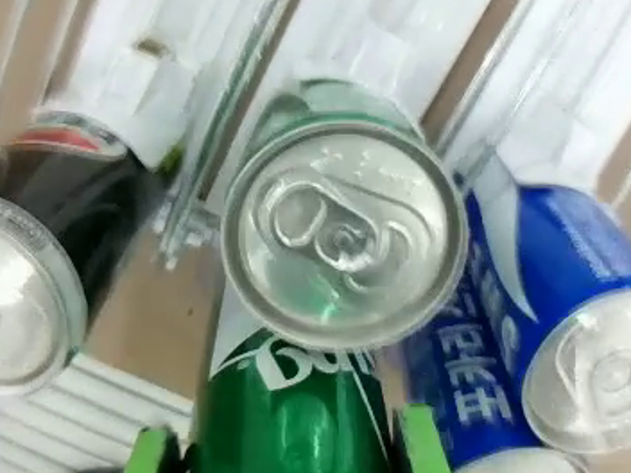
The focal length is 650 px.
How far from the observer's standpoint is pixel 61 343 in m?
0.141

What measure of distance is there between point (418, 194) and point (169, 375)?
0.230m

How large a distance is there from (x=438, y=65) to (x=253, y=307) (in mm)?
149

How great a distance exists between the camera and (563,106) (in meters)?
0.253

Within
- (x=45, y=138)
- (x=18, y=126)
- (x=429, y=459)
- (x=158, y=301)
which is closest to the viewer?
(x=429, y=459)

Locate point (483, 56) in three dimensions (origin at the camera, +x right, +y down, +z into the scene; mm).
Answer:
(66, -72, 246)

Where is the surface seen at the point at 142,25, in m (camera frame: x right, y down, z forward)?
(-0.068, -0.083, 0.242)

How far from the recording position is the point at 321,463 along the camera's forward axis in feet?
0.376

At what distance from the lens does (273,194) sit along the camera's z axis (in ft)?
0.432

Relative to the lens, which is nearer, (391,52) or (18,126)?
(391,52)

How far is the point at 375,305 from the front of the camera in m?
0.140

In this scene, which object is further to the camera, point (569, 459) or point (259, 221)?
point (569, 459)

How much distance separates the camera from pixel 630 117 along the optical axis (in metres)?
0.255

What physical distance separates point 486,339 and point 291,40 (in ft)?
0.437

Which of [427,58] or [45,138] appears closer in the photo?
[45,138]

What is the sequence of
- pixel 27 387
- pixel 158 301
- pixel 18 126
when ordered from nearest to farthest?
pixel 27 387 → pixel 18 126 → pixel 158 301

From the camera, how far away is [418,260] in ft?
0.448

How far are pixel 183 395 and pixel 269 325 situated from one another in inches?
8.22

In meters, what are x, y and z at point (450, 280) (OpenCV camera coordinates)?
(0.029, 0.009, 0.138)

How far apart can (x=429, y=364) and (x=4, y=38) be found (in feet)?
0.723

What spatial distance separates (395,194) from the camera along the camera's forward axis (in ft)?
0.430

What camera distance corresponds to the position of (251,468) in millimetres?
113
